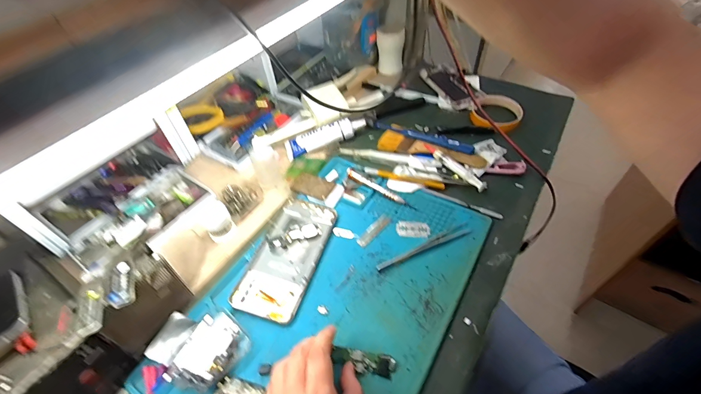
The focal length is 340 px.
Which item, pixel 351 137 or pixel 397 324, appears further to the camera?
pixel 351 137

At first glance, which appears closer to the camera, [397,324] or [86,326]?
[86,326]

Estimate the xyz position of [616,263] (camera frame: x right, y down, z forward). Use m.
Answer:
(0.783, 0.196, 0.997)

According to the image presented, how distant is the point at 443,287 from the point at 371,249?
3.76 inches

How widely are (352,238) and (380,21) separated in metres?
0.460

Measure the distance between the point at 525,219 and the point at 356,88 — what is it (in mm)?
390

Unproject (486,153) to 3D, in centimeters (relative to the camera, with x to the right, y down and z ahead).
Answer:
(20.3, -6.5, 50.7)

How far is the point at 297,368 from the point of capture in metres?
0.289

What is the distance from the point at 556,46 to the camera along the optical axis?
25.5cm

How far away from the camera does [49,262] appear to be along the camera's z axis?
1.409ft

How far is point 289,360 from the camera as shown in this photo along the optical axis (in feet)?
0.984

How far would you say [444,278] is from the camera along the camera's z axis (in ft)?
1.279

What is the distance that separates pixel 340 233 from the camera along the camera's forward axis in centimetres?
44.2

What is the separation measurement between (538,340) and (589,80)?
50.2cm

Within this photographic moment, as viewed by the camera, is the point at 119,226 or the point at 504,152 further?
the point at 504,152

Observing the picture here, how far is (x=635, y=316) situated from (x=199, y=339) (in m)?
1.300

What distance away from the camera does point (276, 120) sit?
0.616 m

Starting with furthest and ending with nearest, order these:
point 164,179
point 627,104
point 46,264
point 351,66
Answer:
point 351,66 → point 164,179 → point 46,264 → point 627,104

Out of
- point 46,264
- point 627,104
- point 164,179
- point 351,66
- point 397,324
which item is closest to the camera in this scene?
point 627,104

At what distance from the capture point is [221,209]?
1.455 feet

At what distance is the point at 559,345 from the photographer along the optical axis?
43.32 inches

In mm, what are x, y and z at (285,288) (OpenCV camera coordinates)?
(-75, 105, 392)

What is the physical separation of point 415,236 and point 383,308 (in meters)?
0.104
